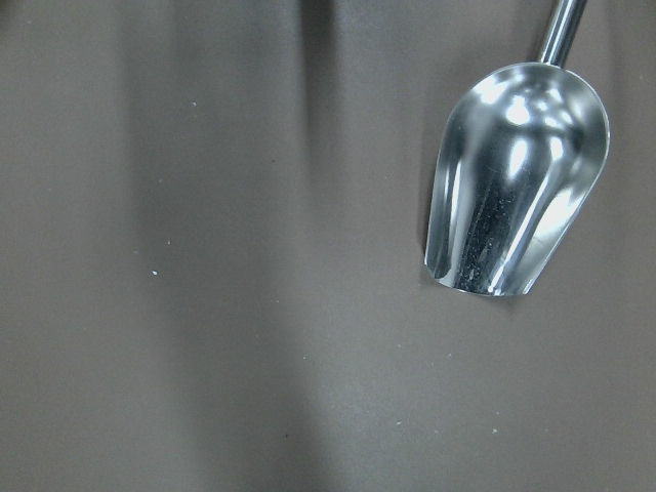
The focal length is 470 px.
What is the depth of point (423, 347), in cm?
33.1
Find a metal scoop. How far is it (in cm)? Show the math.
Position in the image: (525, 149)
Edge pixels: (454, 109), (591, 187)
Apparent span = √((591 - 454)² + (187 - 109)²) = 158 px
Physical span ≈ 9.5 cm
Distance from the camera = focal length × physical span / apparent span = 470 × 9.5 / 158 = 28.3 cm
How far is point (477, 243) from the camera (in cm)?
30.5
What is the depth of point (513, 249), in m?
0.302
